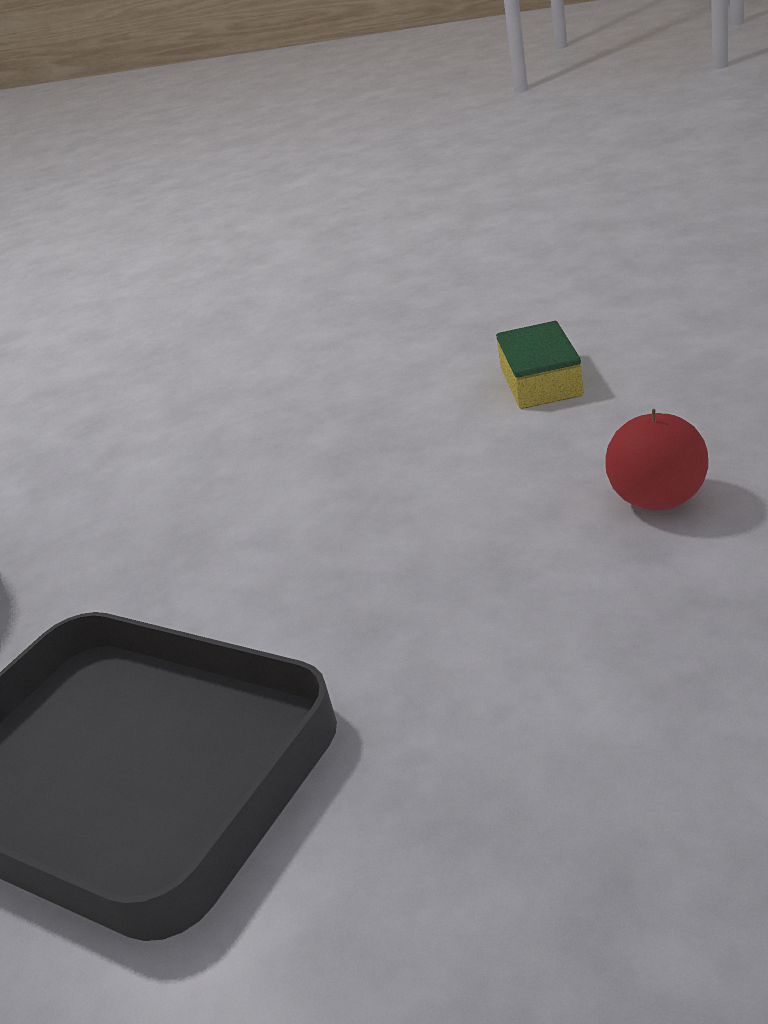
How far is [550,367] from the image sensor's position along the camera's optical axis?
935 mm

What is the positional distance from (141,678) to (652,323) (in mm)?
638

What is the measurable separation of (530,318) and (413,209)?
488 mm

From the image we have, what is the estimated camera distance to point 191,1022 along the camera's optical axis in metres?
0.504

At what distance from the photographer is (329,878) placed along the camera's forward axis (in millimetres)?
559

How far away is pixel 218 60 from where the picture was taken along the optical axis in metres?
3.176

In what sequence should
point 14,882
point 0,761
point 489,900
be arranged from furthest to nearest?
point 0,761
point 14,882
point 489,900

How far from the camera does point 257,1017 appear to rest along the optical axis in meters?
0.499

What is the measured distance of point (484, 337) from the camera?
1106 millimetres

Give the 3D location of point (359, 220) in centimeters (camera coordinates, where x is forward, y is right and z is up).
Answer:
(153.7, -3.7, 43.8)

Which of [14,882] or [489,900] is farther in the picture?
[14,882]

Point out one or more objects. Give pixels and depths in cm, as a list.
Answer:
- sponge (540, 364): 93.9 cm

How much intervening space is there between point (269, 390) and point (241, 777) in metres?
0.552

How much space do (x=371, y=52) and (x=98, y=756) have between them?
252.5cm

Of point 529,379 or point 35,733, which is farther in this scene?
point 529,379

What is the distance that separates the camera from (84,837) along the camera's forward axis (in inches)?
24.15

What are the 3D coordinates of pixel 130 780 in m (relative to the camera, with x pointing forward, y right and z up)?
(0.646, -0.160, -0.169)

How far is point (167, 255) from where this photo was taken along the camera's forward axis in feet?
5.164
